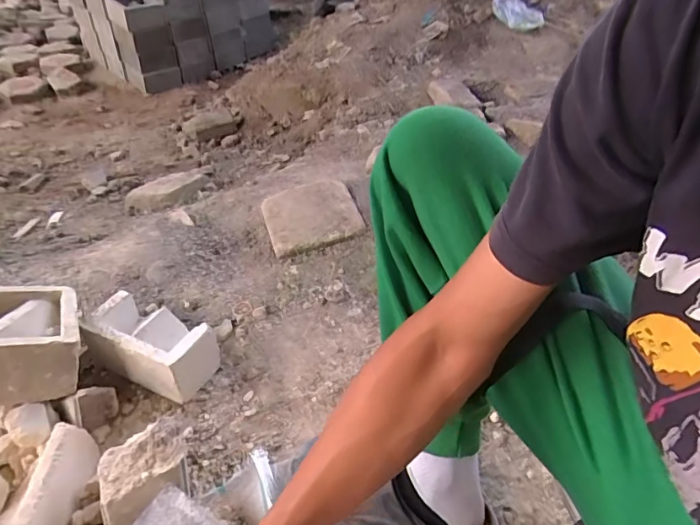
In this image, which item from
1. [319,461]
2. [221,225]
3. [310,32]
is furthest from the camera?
[310,32]

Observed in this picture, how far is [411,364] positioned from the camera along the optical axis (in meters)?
0.375

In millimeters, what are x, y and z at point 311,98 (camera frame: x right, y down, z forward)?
(-138, -589, 1766)

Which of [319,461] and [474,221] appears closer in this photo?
[319,461]

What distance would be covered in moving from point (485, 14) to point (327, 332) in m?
1.680

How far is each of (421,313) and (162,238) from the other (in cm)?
87.2

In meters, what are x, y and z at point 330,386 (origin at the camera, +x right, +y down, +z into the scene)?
(-0.032, 0.203, 0.802)

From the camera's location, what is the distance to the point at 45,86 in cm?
214.6

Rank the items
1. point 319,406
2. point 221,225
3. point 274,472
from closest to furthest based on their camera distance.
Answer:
point 274,472 < point 319,406 < point 221,225

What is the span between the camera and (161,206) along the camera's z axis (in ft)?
4.593

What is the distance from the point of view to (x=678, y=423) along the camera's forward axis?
31.2 cm

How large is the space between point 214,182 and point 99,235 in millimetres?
402

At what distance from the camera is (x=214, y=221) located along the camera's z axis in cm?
119.1

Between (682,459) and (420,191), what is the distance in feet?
0.890

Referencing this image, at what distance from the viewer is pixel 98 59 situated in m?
2.335

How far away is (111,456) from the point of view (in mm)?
636

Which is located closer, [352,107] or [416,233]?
[416,233]

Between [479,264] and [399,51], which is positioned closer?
[479,264]

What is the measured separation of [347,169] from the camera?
1280 mm

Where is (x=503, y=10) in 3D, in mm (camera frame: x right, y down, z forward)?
(627, -1032, 2015)

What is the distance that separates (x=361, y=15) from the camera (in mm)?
2095

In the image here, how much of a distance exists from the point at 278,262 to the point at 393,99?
34.27 inches

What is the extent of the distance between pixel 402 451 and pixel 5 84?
2435 mm
